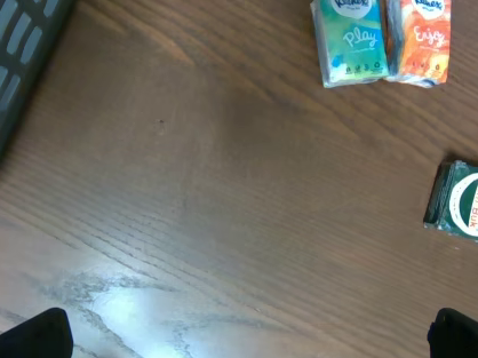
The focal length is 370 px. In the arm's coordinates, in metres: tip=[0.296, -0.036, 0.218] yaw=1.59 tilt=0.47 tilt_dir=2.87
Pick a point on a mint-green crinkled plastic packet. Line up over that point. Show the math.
Mint-green crinkled plastic packet: at (350, 39)
Spot straight below the gripper: (207, 235)
Error right in the picture ≈ 0.111 m
Error up in the picture ≈ 0.162 m
Picture right, in the arm's axes = (cos(yaw), sin(yaw)) = (cos(1.59), sin(1.59)) = (-0.019, 1.000)
Picture up, in the arm's axes = (-sin(yaw), cos(yaw)) = (-1.000, -0.019)
Move = error right × picture right + error up × picture up = 0.111 × (-0.019, 1.000) + 0.162 × (-1.000, -0.019) = (-0.164, 0.108) m
Goal = tip + move = (0.296, -0.036) + (-0.164, 0.108) = (0.132, 0.072) m
Distance to move = √((-0.164)² + 0.108²) = 0.196 m
Lined up before the move (within 0.02 m)? 0.196 ≥ 0.02, so no
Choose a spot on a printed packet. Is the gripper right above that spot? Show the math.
Printed packet: at (419, 10)
Spot straight below the gripper: (207, 235)
Error right in the picture ≈ 0.168 m
Error up in the picture ≈ 0.188 m
Picture right, in the arm's axes = (cos(yaw), sin(yaw)) = (cos(1.59), sin(1.59)) = (-0.019, 1.000)
Picture up, in the arm's axes = (-sin(yaw), cos(yaw)) = (-1.000, -0.019)
Move = error right × picture right + error up × picture up = 0.168 × (-0.019, 1.000) + 0.188 × (-1.000, -0.019) = (-0.191, 0.164) m
Goal = tip + move = (0.296, -0.036) + (-0.191, 0.164) = (0.105, 0.128) m
Distance to move = √((-0.191)² + 0.164²) = 0.252 m
Lined up (within 0.02 m)? 0.252 ≥ 0.02, so no
